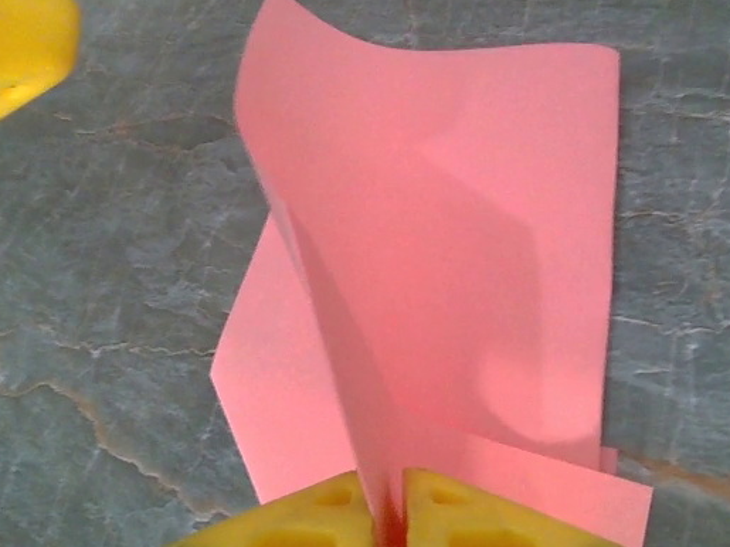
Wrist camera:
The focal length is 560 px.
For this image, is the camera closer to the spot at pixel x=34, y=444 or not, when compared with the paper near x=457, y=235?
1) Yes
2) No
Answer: 2)
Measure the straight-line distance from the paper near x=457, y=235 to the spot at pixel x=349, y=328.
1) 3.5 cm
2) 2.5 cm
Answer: 1)
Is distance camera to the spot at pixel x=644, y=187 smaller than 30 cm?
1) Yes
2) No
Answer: 1)
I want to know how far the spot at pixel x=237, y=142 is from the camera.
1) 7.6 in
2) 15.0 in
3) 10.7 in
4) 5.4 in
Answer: 1)
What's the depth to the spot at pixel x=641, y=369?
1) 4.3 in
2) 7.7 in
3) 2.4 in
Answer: 1)
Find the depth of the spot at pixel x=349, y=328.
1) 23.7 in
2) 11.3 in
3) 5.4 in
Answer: 3)
